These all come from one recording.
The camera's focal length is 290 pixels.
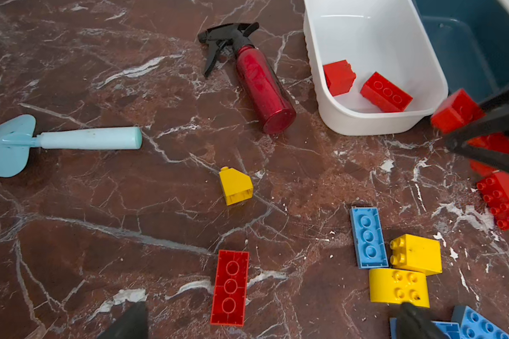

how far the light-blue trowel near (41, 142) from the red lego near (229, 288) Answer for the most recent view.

0.258 metres

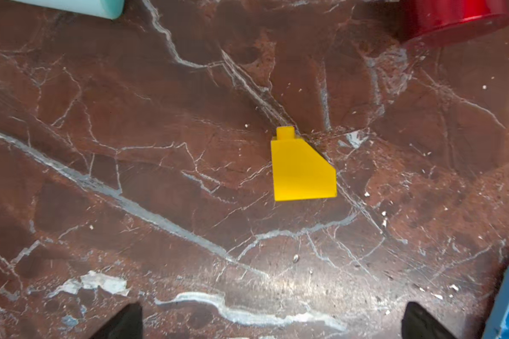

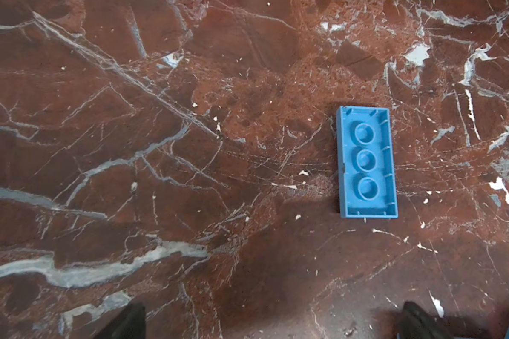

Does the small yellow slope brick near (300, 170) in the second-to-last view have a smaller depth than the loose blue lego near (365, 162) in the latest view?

Yes

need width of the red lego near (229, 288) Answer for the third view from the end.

0.032 metres

